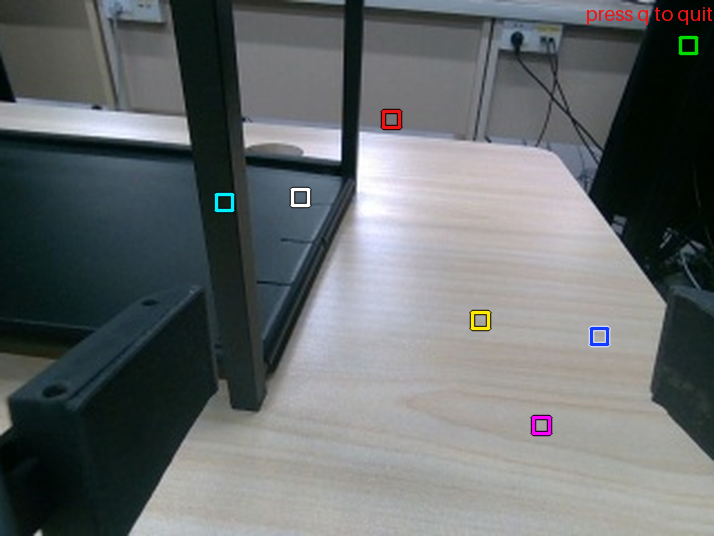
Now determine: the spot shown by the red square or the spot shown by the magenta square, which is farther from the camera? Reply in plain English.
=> I'd go with the spot shown by the red square.
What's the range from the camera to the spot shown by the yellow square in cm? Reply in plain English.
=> The camera is 11.4 cm from the spot shown by the yellow square.
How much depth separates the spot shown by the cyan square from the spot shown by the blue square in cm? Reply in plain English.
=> by 4.4 cm
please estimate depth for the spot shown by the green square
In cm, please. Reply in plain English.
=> 57.1 cm or so.
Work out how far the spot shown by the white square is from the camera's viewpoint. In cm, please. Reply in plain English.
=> The depth is 15.7 cm.
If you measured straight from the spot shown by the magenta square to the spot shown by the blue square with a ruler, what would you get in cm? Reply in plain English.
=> roughly 3.6 cm
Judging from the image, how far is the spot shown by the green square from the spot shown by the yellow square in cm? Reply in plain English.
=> The distance is about 66.1 cm.
